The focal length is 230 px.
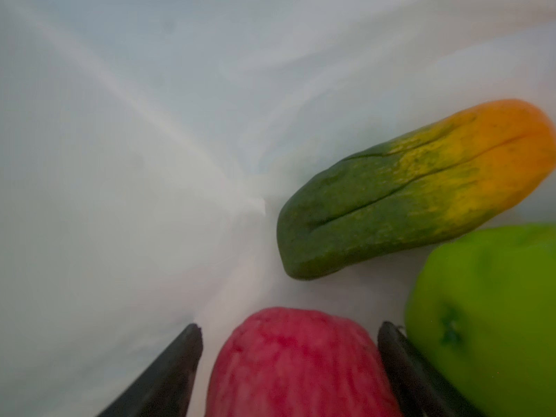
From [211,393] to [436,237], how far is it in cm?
9.2

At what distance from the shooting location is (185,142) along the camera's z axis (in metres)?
0.185

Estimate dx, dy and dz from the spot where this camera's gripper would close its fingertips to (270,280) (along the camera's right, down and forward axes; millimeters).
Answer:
(-7, -9, 40)

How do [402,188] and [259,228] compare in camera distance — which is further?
[259,228]

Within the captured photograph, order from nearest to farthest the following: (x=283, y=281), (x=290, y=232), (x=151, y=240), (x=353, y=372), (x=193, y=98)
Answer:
(x=353, y=372) → (x=290, y=232) → (x=283, y=281) → (x=151, y=240) → (x=193, y=98)

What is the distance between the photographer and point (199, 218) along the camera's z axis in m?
0.160

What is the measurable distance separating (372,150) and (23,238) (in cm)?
26.3

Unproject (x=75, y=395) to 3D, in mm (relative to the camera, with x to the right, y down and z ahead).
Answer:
(-117, 101, 144)

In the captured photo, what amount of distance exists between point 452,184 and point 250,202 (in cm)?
11.0

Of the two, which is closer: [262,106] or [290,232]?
[290,232]

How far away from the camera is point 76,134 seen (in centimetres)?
22.1

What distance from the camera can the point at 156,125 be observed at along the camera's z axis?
0.199m

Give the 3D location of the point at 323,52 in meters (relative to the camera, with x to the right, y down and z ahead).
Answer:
(0.036, -0.116, 0.179)

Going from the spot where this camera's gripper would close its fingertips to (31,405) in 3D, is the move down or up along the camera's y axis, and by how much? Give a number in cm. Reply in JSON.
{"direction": "down", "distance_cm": 6.0}

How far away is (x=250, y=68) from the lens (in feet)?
0.633

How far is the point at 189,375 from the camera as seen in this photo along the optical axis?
0.087 metres

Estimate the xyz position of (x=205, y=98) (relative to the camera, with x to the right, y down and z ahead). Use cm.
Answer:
(-5.9, -8.7, 19.5)

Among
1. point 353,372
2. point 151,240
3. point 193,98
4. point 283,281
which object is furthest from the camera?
point 193,98

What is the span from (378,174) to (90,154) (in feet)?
0.771

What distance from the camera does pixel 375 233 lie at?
0.091 meters

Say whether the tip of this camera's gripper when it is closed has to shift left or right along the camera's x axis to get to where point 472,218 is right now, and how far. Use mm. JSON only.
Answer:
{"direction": "right", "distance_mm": 66}

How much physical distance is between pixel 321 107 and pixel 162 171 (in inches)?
5.03

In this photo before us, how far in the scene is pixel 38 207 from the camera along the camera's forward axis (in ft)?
0.661

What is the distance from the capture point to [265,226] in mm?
147

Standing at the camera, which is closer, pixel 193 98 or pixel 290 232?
pixel 290 232

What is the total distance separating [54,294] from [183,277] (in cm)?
9.8

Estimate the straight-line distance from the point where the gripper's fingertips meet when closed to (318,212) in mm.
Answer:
49
